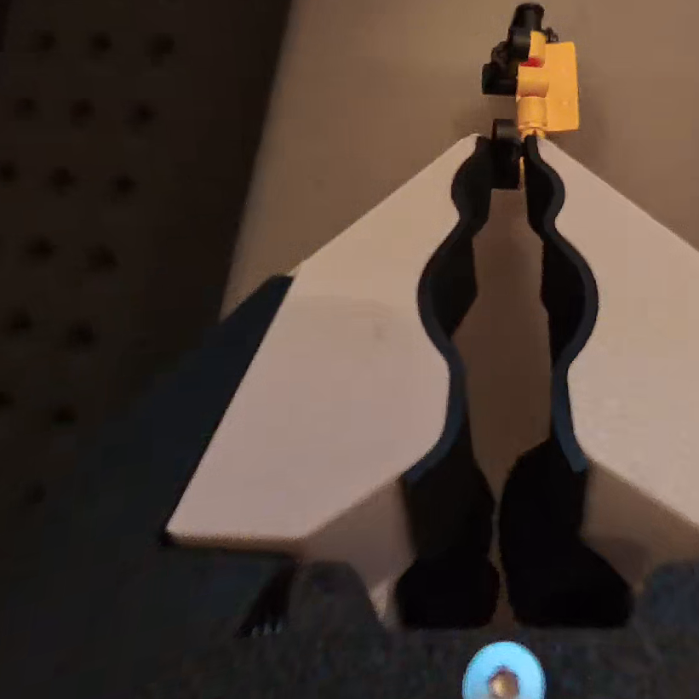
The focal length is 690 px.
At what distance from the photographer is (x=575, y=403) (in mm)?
75

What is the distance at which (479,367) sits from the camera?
0.594 feet

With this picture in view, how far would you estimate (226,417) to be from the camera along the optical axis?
0.083m

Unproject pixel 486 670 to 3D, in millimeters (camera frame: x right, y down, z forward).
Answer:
(11, 23, 56)

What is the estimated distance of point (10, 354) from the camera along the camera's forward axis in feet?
0.748

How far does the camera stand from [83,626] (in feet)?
0.228

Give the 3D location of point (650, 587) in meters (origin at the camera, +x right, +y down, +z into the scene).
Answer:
(0.026, 0.020, 0.059)

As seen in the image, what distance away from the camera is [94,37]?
22.1 centimetres

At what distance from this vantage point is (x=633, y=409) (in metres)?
0.073

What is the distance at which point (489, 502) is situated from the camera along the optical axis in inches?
7.05

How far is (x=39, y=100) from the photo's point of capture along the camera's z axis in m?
0.230
